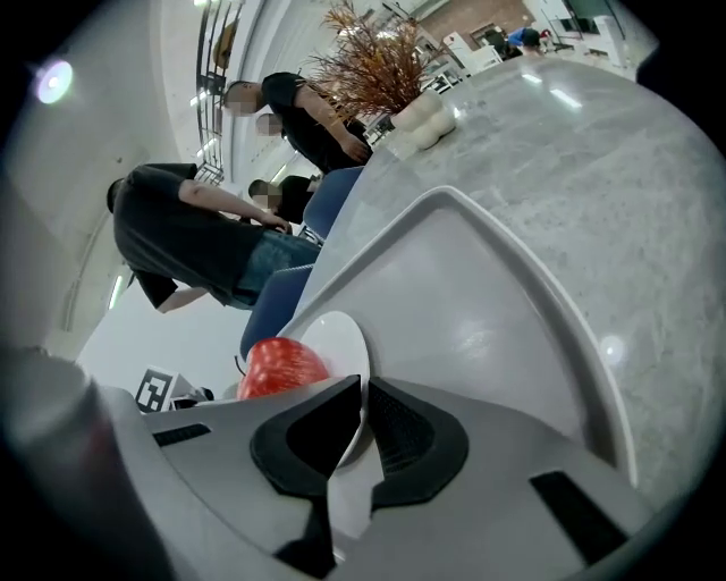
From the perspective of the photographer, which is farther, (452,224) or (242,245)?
(242,245)

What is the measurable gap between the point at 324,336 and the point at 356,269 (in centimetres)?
8.4

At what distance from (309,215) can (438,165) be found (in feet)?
1.458

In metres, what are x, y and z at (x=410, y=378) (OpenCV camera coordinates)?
(0.030, 0.055, 0.103)

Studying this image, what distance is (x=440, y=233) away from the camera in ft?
0.424

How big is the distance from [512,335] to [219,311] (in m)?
3.068

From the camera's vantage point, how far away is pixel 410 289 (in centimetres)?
13.4

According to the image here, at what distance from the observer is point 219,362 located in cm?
200.8

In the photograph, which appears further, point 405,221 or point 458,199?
point 405,221

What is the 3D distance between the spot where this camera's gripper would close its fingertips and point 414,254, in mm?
108

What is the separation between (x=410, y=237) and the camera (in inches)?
6.18

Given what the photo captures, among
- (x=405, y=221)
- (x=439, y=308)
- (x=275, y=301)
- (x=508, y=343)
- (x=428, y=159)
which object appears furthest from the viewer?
(x=275, y=301)

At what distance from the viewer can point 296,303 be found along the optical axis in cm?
46.6

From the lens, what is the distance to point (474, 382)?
7.3 centimetres

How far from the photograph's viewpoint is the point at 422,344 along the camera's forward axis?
10.7 centimetres

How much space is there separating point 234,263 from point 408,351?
635 millimetres

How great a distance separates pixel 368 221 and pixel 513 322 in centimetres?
26.8

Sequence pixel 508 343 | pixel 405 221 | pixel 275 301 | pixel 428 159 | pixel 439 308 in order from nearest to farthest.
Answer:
pixel 508 343 → pixel 439 308 → pixel 405 221 → pixel 428 159 → pixel 275 301

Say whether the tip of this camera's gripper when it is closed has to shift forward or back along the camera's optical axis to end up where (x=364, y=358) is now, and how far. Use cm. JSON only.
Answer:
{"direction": "forward", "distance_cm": 2.4}

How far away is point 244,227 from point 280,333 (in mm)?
454

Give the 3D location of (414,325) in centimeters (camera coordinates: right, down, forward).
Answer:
(3.6, 2.3, 11.8)

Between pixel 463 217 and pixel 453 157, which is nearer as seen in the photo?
pixel 463 217

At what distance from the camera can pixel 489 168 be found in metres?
0.128

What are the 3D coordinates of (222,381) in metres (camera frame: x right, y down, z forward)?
(-2.153, 1.344, 1.986)

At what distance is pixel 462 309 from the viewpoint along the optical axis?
9.5 cm

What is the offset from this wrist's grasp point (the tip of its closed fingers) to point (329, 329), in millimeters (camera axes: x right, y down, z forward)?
(-29, -16, 64)

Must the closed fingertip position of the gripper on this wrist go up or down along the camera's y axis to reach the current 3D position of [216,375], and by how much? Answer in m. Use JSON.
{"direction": "down", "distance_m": 1.171}
